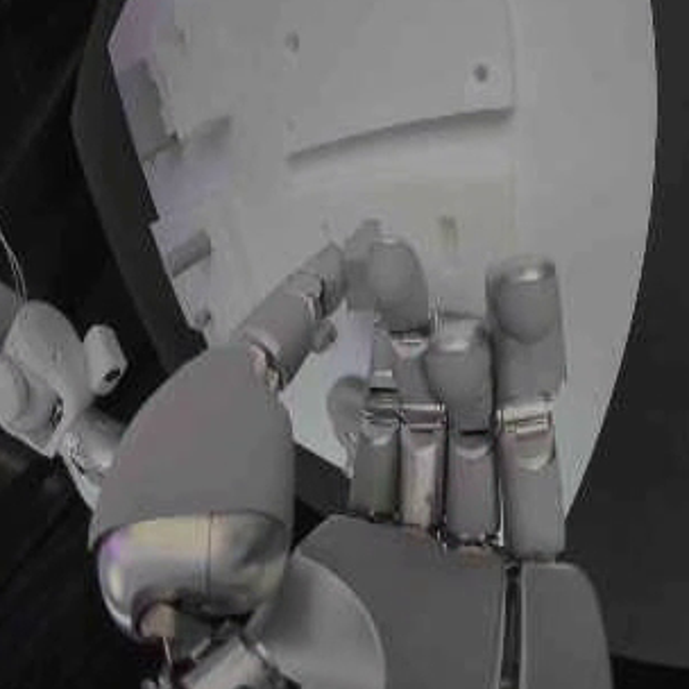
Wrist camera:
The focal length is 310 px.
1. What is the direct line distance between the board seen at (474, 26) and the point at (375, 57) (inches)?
1.5 inches
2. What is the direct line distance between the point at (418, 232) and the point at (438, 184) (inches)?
0.7 inches
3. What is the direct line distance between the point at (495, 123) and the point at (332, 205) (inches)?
3.1 inches
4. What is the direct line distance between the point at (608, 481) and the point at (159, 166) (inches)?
15.0 inches
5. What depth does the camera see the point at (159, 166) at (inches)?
9.1 inches
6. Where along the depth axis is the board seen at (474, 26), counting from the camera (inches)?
2.9 inches
